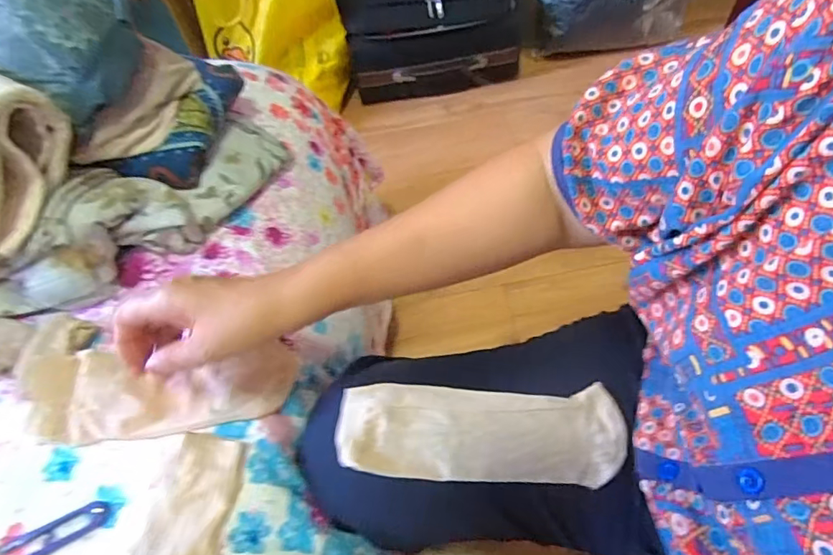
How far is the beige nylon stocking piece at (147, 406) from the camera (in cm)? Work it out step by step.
Edges: (14, 372), (281, 408)
Actual size ≈ 22.7 cm
Size in pixels = √((281 - 14)² + (408 - 372)²) = 269 px
Focal length ≈ 500 px
Depth = focal length · actual size / size in pixels = 500 · 22.7 / 269 = 42.2 cm
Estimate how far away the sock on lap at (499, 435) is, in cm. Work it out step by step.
Edges: (335, 435), (628, 435)
Actual size ≈ 22.6 cm
Size in pixels = 628 - 335 = 293 px
Depth = focal length · actual size / size in pixels = 500 · 22.6 / 293 = 38.6 cm
